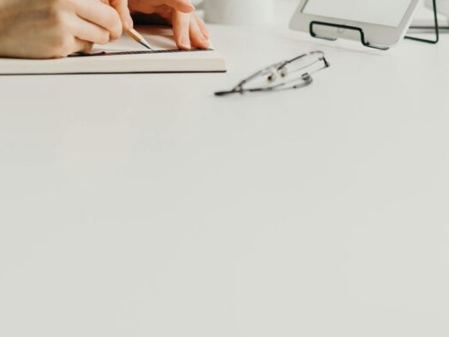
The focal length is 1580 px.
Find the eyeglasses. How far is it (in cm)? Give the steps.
Location: (282, 75)
Edge pixels: (218, 95), (326, 61)
Size in pixels = √((326 − 218)² + (95 − 61)²) = 113 px
Physical size ≈ 10.0 cm
Distance from the camera = focal length × physical size ÷ size in pixels = 1580 × 10.0 ÷ 113 = 139.8 cm
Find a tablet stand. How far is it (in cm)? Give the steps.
Location: (363, 34)
Edge pixels: (309, 33), (439, 26)
Size in pixels = √((439 − 309)² + (33 − 26)²) = 130 px
Physical size ≈ 12.9 cm
Distance from the camera = focal length × physical size ÷ size in pixels = 1580 × 12.9 ÷ 130 = 156.8 cm
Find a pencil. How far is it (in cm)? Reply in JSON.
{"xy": [128, 31], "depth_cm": 144.5}
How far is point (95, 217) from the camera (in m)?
1.052
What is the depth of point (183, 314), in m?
0.958
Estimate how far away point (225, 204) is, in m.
1.077
